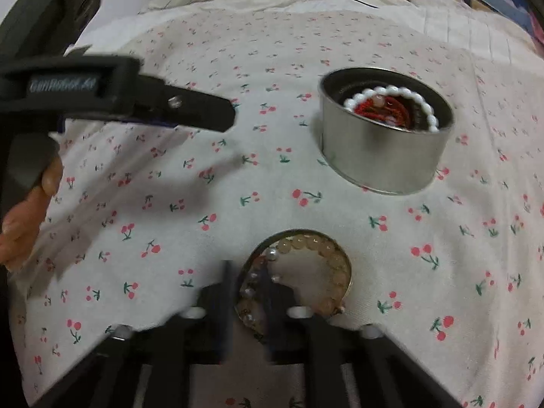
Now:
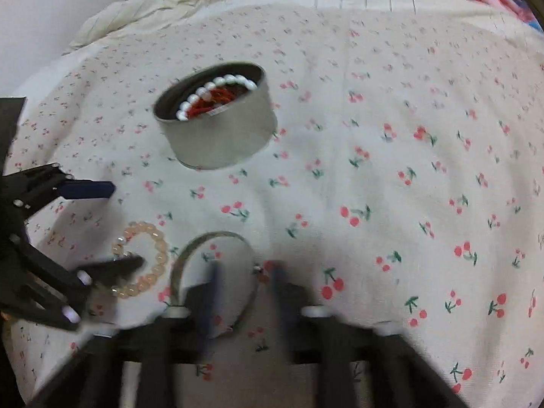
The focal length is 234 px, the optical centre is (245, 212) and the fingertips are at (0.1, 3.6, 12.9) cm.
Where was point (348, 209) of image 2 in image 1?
[509, 276]
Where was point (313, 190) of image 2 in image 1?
[493, 249]
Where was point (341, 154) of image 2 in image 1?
[508, 219]
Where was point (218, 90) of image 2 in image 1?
[392, 99]
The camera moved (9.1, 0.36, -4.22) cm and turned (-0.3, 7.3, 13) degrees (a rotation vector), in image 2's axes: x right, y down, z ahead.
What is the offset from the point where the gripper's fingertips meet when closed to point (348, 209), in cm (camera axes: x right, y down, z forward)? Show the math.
In image 1: (509, 276)
Lens distortion: too large to triangulate
Estimated depth ≈ 12.2 cm
Right of the camera ≈ 5.7 cm
Down from the camera ≈ -0.1 cm
Offset = (right, down, depth) - fingertips = (5.7, -0.1, 12.2) - (0.1, 3.6, 12.9) = (5.6, -3.7, -0.7) cm
Between the fingers? no
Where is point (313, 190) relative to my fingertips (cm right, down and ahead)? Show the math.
In image 1: (493, 249)
Lens distortion: too large to triangulate
Estimated depth ≈ 13.5 cm
Right of the camera = (x - centre x) × depth / focal length = (313 - 245) × 13.5 / 234 = 3.9 cm
Down from the camera = (y - centre y) × depth / focal length = (190 - 212) × 13.5 / 234 = -1.3 cm
Offset = (right, down, depth) - fingertips = (3.9, -1.3, 13.5) - (0.1, 3.6, 12.9) = (3.8, -4.9, 0.6) cm
Between the fingers? no
